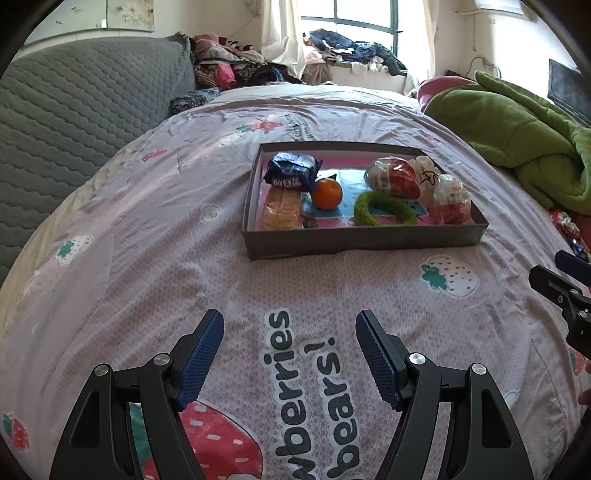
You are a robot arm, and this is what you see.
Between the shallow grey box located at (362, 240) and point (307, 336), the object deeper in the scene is the shallow grey box located at (362, 240).
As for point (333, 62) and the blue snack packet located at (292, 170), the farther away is point (333, 62).
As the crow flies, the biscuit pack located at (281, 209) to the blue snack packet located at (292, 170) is 4.6 centimetres.
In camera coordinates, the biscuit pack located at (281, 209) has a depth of 23.3 centimetres.
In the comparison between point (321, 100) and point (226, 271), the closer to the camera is point (226, 271).
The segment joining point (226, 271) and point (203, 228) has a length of 6.9 centimetres.
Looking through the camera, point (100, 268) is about 20.5 centimetres away.
